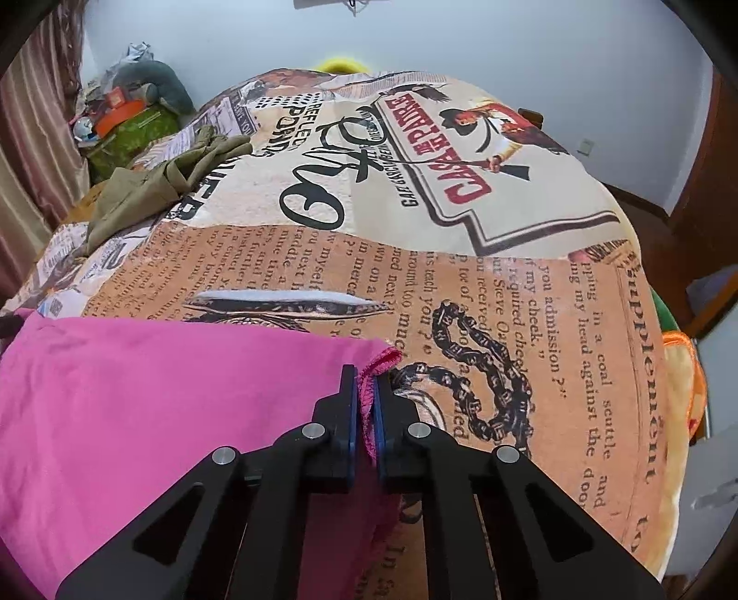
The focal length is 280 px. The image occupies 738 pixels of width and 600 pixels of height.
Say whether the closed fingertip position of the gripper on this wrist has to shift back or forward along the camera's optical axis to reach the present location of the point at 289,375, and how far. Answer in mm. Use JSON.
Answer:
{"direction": "back", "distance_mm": 24}

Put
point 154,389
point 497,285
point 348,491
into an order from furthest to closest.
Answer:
point 497,285
point 154,389
point 348,491

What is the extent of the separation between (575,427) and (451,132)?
292 millimetres

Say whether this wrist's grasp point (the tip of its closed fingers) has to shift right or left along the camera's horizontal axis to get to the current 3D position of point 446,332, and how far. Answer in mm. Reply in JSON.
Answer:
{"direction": "right", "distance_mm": 42}

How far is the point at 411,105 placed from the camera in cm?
30.4

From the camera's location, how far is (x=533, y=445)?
0.337 feet

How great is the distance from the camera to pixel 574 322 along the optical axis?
13.3cm

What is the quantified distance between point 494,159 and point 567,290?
149 mm

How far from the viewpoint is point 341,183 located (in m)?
0.210

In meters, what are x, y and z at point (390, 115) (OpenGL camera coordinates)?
(0.040, 0.251, -0.313)

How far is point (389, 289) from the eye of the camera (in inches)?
6.26

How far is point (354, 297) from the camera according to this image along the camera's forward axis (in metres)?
0.158

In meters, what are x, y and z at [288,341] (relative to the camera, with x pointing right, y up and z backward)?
(-0.030, -0.015, -0.114)

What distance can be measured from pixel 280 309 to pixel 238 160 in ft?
0.710

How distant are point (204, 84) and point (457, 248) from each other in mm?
1681

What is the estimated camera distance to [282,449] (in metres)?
0.069

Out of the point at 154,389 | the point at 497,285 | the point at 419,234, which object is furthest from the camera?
the point at 419,234

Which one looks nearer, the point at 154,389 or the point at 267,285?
the point at 154,389

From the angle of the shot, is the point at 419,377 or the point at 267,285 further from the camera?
the point at 267,285

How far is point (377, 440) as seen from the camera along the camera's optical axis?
0.258 ft

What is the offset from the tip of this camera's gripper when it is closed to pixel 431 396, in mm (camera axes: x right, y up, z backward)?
(30, -3, 12)

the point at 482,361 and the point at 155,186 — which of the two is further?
the point at 155,186

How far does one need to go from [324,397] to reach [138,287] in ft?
0.607

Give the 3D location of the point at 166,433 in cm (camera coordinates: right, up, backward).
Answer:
(-8.5, -5.6, -9.5)

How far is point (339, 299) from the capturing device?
0.157 metres

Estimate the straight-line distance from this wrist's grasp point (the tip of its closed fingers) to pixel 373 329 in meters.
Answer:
0.027

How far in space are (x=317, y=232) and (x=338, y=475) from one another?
0.155 meters
